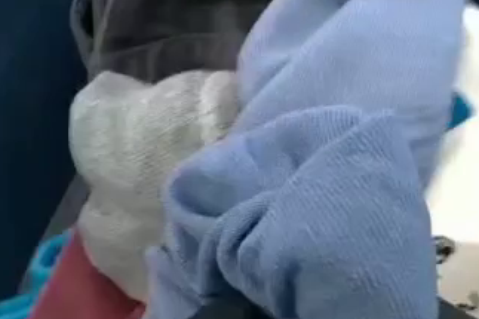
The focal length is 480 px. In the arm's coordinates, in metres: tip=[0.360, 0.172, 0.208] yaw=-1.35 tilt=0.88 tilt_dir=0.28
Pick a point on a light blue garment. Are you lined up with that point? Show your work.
Light blue garment: at (324, 258)
Where the gripper would land if lowered vertically: (324, 293)
Error right in the image ≈ 0.000 m
Error up in the image ≈ -0.010 m (measured parallel to the ground, though from here the point appears above the landing spot)
Image right, in the arm's axes = (cos(yaw), sin(yaw)) = (cos(-1.35), sin(-1.35)) = (0.219, -0.976)
Image up, in the arm's axes = (-sin(yaw), cos(yaw)) = (0.976, 0.219)
Move = error right × image right + error up × image up = 0.000 × (0.219, -0.976) + (-0.010) × (0.976, 0.219) = (-0.010, -0.002) m
Goal = tip + move = (0.360, 0.172) + (-0.010, -0.002) = (0.350, 0.170) m
Distance to move = √((-0.010)² + (-0.002)²) = 0.010 m
Lined up (within 0.02 m)? 0.010 < 0.02, so yes
